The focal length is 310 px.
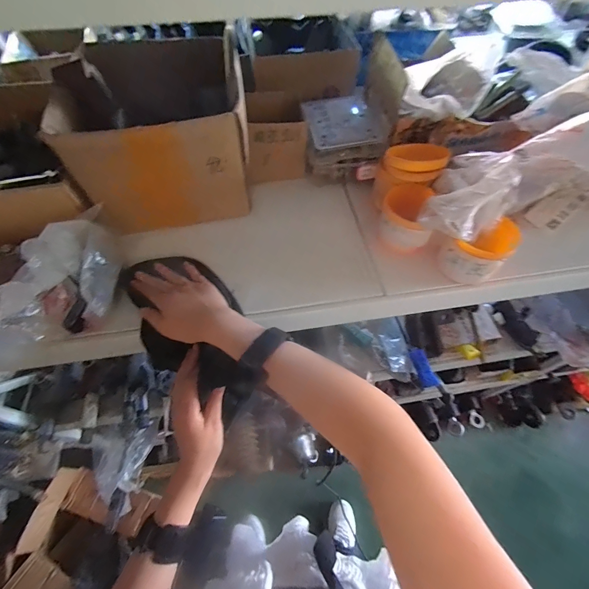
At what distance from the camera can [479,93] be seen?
438 mm

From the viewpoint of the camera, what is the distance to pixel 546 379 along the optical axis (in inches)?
43.43

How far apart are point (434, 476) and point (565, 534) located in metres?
1.476

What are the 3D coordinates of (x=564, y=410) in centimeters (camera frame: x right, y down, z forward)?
(114.7, 49.3, 132.3)

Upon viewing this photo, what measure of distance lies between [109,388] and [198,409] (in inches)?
17.71

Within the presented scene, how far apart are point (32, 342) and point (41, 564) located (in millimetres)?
1011

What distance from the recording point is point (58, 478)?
102.6cm

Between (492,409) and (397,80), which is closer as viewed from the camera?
(397,80)

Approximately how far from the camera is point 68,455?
1035 mm

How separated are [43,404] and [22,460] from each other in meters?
0.108

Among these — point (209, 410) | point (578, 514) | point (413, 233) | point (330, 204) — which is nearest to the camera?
point (209, 410)

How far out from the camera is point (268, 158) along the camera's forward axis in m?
0.515

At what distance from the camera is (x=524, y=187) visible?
1.454ft

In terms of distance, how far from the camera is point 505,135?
56.4cm

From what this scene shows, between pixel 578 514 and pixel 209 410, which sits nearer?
pixel 209 410

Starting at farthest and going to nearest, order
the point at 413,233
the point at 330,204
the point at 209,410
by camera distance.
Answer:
1. the point at 330,204
2. the point at 413,233
3. the point at 209,410

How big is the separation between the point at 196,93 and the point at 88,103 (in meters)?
0.143

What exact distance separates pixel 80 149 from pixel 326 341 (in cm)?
57.5

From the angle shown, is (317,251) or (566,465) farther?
(566,465)

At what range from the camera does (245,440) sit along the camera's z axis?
24.12 inches

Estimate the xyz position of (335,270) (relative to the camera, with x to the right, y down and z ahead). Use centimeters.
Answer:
(7.2, -4.3, 55.4)

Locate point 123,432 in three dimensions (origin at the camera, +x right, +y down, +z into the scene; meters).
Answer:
(-0.458, 0.370, 0.834)

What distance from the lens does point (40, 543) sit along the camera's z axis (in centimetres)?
95.8
